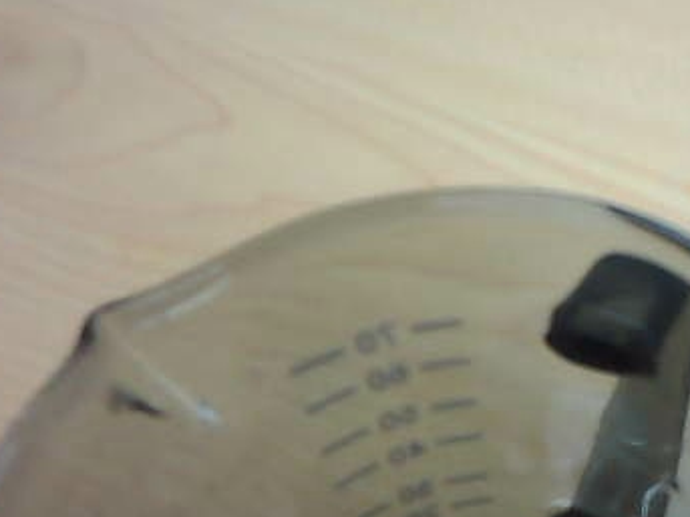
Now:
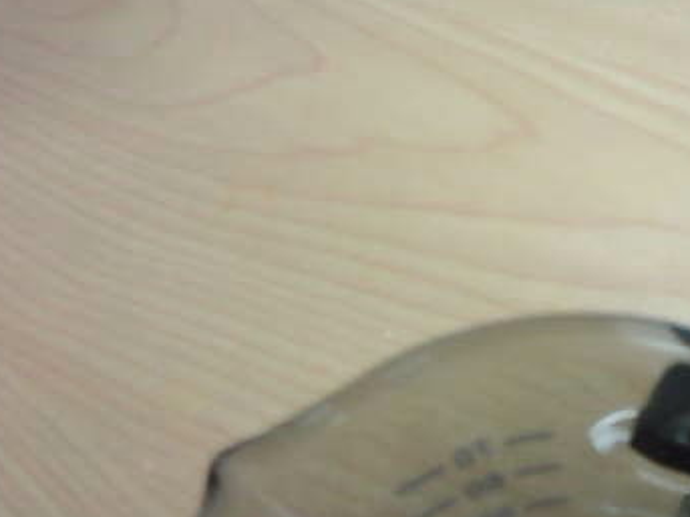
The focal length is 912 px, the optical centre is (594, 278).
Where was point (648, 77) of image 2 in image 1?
[552, 138]
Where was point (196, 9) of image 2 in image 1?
[103, 66]
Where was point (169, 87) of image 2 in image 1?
[71, 144]
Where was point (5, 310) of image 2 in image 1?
out of view
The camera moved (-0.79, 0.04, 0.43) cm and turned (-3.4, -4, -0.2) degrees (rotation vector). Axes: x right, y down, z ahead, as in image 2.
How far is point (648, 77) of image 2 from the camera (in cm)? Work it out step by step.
Match in image 1: (552, 138)
Lens distortion: small
Corrected for the turn = (552, 138) rotated by (3.4, 4, 0.2) degrees = (616, 82)
Disparity in x = 616 - 648 = -32 px
Pixels from centre = 616 - 594 = 22 px
Depth = (focal length · move right - pixels from centre · move ahead) / disparity = (912 · (-0.79) - 22 · 0.43) / (-32) = (-720.48 - 9.46) / (-32) = -729.94 / (-32) = 22.8 cm
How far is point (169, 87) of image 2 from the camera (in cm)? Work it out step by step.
Match in image 1: (71, 144)
Lens distortion: small
Corrected for the turn = (71, 144) rotated by (3.4, 4, 0.2) degrees = (148, 92)
Disparity in x = 148 - 169 = -21 px
Pixels from centre = 148 - 594 = -446 px
Depth = (focal length · move right - pixels from centre · move ahead) / disparity = (912 · (-0.79) - (-446) · 0.43) / (-21) = (-720.48 - (-191.78)) / (-21) = -528.7 / (-21) = 25.2 cm
